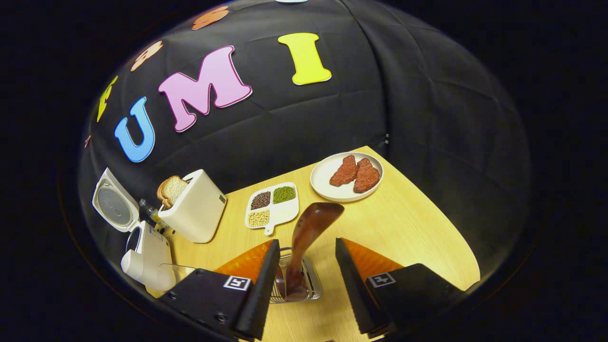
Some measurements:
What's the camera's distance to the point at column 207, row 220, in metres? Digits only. 0.361
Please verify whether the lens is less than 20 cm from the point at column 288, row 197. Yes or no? no
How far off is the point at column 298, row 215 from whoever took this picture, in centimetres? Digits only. 34.7
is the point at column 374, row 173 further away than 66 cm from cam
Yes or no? no
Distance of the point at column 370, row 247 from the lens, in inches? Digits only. 8.9
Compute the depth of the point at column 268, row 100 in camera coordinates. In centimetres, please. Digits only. 48.5
